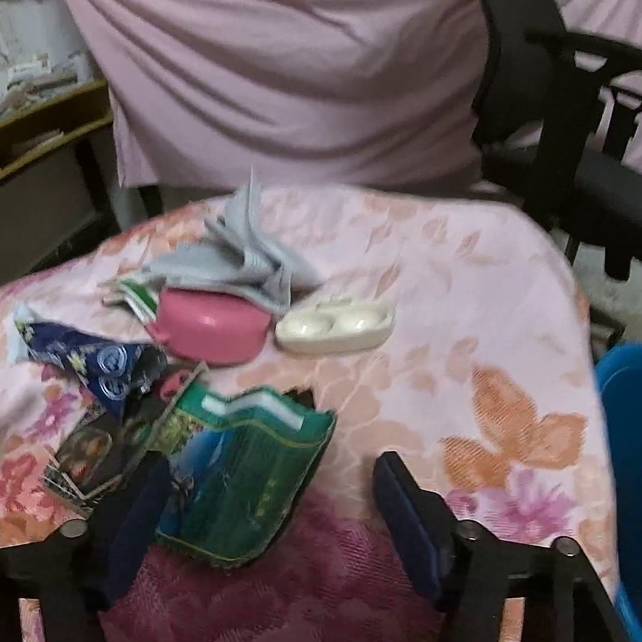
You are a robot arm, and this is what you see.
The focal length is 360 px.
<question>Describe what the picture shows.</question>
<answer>A black two-fingered gripper reaches over a floral cloth holding crumpled packets, a grey cloth, a pink rounded item and a small cream item with two round hollows, with a black chair and a pink sheet behind.</answer>
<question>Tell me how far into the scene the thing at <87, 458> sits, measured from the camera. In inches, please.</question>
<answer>Somewhere near 5.0 inches.</answer>
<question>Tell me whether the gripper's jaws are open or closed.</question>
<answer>The gripper's jaws are open.</answer>
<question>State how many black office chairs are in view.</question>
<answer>One chair</answer>
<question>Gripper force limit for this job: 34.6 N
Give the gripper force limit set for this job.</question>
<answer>34.6 N</answer>
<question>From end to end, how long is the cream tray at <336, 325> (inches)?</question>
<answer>About 2.2 inches.</answer>
